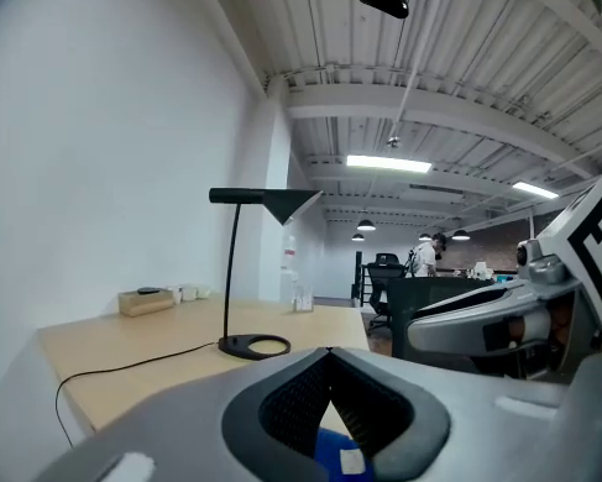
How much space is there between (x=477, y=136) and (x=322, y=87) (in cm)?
242.4

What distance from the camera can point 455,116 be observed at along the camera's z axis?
1444 millimetres

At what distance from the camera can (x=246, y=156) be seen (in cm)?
162.8

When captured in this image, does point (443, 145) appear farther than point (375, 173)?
No

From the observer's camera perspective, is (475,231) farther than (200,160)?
Yes

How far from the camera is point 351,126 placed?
2.518 metres

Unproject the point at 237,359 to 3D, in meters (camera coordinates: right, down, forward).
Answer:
(-0.175, 0.308, 0.433)

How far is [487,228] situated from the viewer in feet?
12.042

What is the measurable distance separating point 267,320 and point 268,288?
36.47 inches

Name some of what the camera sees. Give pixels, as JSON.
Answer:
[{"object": "cloth", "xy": [340, 473]}]

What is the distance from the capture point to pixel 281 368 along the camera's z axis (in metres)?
0.077

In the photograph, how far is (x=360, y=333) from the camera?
24.99 inches

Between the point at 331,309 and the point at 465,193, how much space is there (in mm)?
4659

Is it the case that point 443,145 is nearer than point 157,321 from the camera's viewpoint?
No

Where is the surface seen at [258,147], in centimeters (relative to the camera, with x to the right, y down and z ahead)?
(-38.9, -84.4, 162.1)

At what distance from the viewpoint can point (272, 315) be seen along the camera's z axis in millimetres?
830

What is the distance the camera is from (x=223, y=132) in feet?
4.355

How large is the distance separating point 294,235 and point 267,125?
2.015m
